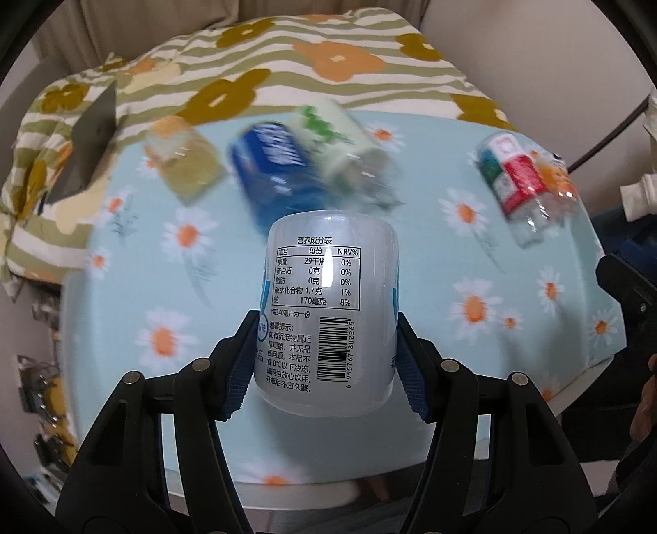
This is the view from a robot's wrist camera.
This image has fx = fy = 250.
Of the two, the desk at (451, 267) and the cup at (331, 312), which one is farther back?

The desk

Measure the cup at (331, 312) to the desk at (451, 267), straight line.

183 millimeters

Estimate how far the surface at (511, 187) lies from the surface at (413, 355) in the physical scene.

245 millimeters

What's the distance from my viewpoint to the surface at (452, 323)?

202 millimeters

